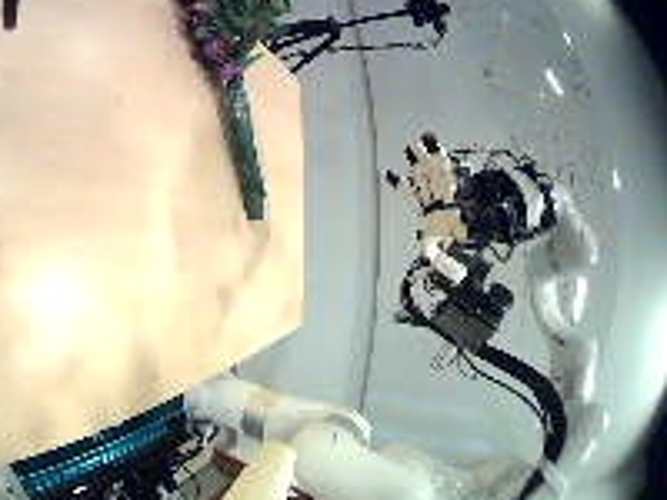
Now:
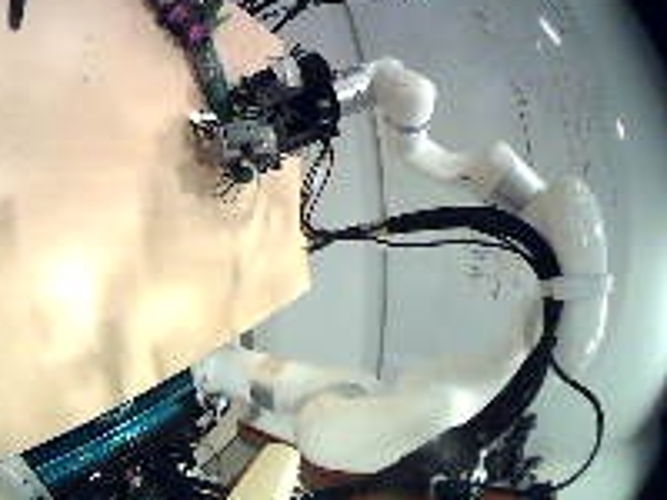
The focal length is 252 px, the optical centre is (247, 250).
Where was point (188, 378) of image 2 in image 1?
[179, 403]
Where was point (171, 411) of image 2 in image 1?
[159, 434]
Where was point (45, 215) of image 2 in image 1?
[64, 230]
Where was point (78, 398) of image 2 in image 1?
[74, 414]
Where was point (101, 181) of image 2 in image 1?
[123, 204]
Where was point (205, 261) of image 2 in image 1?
[209, 291]
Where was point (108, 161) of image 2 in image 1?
[131, 186]
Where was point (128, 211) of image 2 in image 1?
[144, 236]
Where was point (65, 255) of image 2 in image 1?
[79, 272]
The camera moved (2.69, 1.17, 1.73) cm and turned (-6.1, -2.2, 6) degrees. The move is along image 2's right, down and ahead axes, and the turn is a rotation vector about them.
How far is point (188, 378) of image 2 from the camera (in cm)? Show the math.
Match in image 1: (179, 403)
Lens distortion: too large to triangulate
Depth ≈ 43.4 cm
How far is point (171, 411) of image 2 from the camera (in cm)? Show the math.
Match in image 1: (159, 434)
Lens distortion: too large to triangulate
Depth ≈ 40.2 cm
